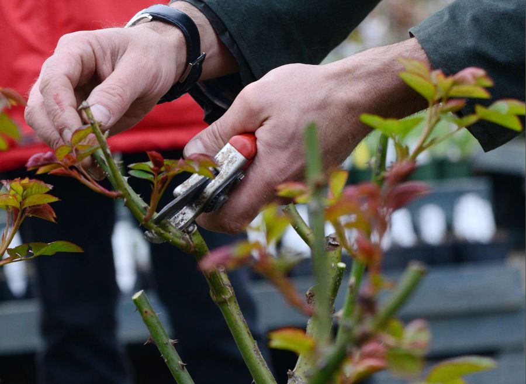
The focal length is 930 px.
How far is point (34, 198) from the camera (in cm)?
59.5
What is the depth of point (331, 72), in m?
0.724
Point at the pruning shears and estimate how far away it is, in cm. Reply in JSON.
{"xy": [206, 187], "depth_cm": 70.6}
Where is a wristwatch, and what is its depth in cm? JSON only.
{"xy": [190, 40], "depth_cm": 79.8}
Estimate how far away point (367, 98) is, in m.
0.729
